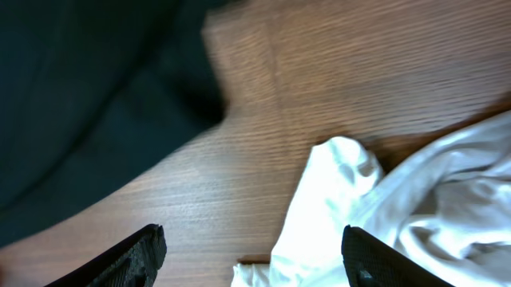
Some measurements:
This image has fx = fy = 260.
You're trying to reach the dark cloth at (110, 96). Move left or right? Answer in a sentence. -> Horizontally, the dark cloth at (110, 96) is offset from the gripper to the left.
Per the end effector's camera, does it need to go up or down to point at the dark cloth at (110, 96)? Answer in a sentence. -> In this camera frame, the fingers aim at the dark cloth at (110, 96) once they move up.
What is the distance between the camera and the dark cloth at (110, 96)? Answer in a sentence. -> Looking through the camera, the dark cloth at (110, 96) is about 7.6 inches away.
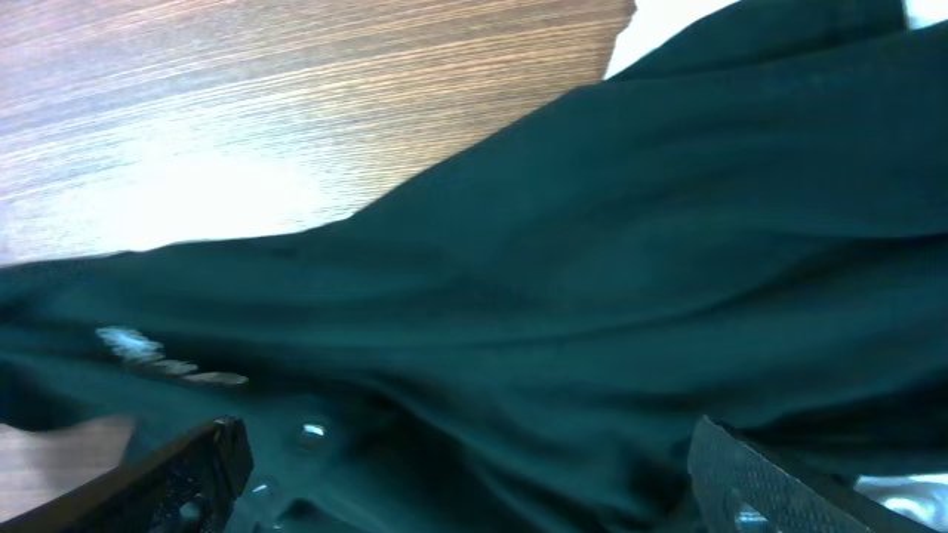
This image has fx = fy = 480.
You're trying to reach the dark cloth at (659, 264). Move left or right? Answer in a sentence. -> Horizontally, the dark cloth is offset from the gripper to the right.
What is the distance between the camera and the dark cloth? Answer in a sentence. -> Looking through the camera, the dark cloth is about 9.3 inches away.
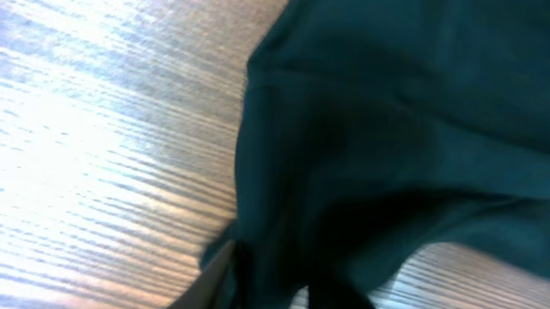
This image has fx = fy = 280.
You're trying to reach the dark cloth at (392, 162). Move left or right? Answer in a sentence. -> Horizontally, the dark cloth is offset from the gripper to the right.
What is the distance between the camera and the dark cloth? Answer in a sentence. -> Looking through the camera, the dark cloth is about 6.7 inches away.
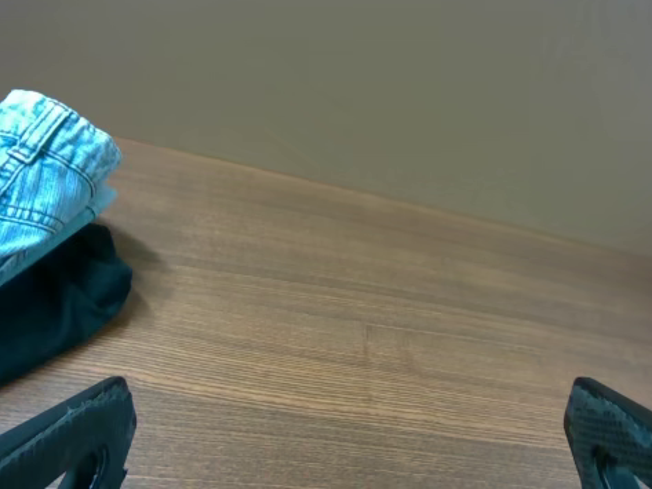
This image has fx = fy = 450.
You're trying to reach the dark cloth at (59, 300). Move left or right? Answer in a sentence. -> Horizontally, the dark cloth at (59, 300) is offset from the gripper to the left.
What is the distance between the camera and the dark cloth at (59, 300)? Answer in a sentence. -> Looking through the camera, the dark cloth at (59, 300) is about 11.1 inches away.
